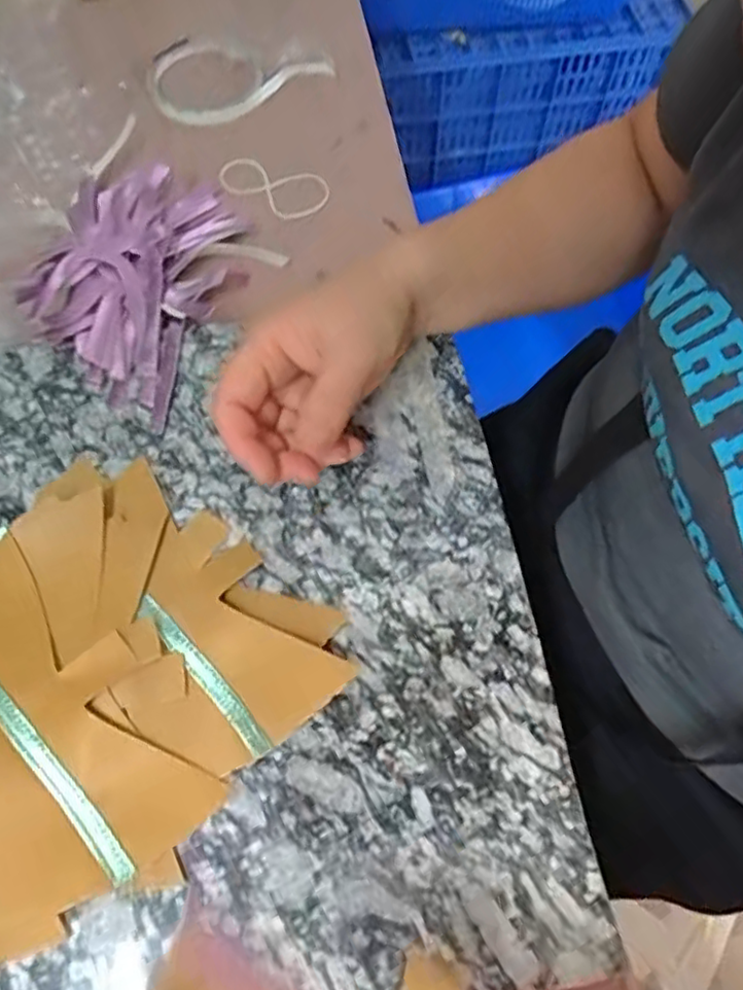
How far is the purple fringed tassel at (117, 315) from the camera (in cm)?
41.2
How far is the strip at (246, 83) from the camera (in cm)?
50.6
